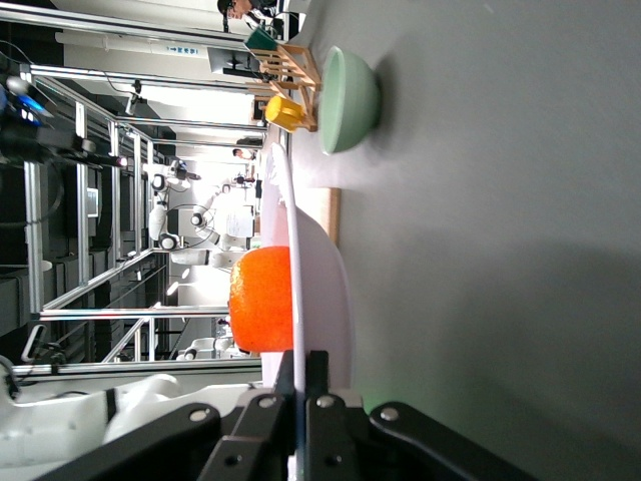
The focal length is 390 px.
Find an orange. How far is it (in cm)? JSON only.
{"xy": [261, 278], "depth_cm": 21.7}
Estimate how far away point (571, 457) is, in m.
0.19
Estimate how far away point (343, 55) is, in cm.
45.6
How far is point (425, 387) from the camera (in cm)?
34.1
